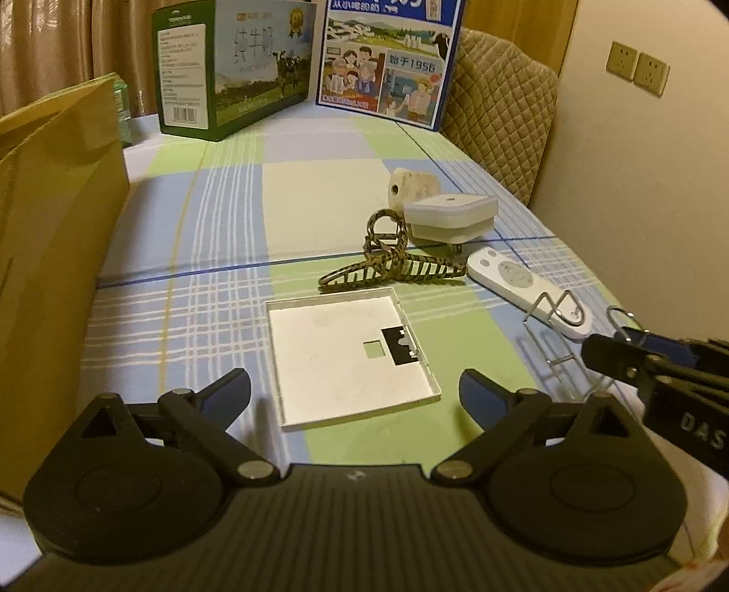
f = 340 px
Between pixel (541, 146) and pixel (390, 312), the more distant from the lens is pixel (541, 146).
The real-world distance between pixel (401, 85) and pixel (260, 447) is approximately 54.4 centimeters.
The estimated depth of pixel (260, 447) from the camera is 15.3 centimeters.
Looking through the camera, pixel (166, 312) is about 20.4 centimeters away.
